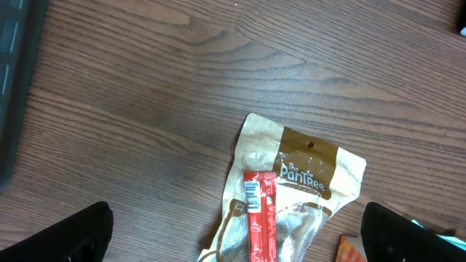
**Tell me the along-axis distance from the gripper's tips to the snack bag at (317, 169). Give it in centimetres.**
14.2

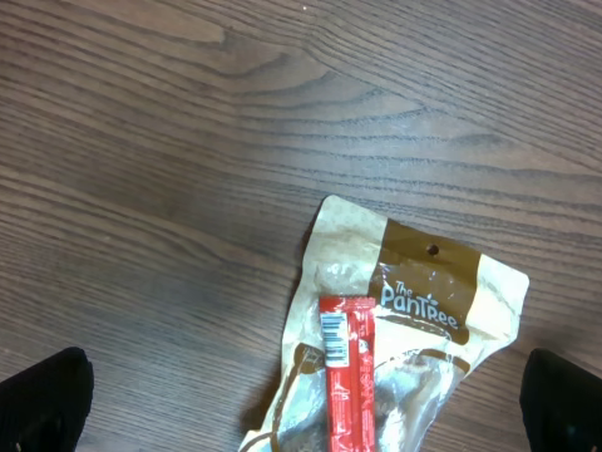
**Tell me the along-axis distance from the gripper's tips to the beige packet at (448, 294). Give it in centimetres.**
14.2

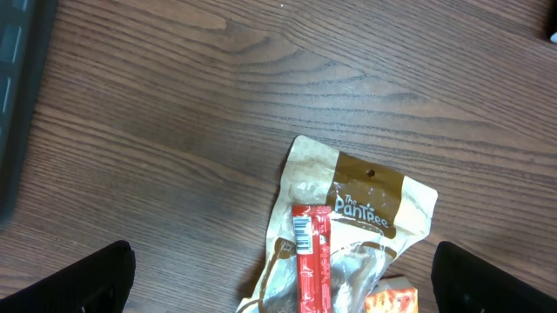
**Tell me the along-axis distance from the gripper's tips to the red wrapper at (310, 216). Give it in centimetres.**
12.6

